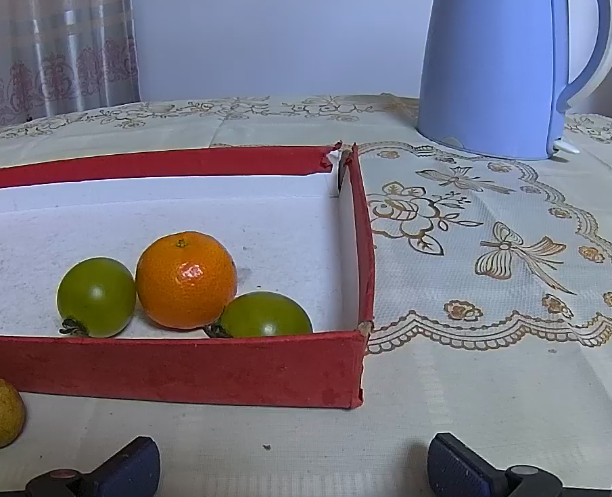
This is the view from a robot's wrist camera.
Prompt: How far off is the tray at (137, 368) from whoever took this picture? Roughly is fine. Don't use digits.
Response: sixteen centimetres

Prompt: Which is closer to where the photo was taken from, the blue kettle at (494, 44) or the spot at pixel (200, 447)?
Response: the spot at pixel (200, 447)

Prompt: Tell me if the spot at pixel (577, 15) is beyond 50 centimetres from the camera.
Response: yes

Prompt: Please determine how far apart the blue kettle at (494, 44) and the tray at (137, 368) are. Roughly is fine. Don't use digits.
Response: forty-one centimetres

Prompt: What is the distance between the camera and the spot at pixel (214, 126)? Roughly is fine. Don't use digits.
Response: fifty-one centimetres

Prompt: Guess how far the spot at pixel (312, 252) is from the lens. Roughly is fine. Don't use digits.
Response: twenty-seven centimetres

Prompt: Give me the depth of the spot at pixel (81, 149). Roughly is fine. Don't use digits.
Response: forty-seven centimetres

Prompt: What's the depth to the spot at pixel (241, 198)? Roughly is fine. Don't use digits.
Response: thirty-two centimetres

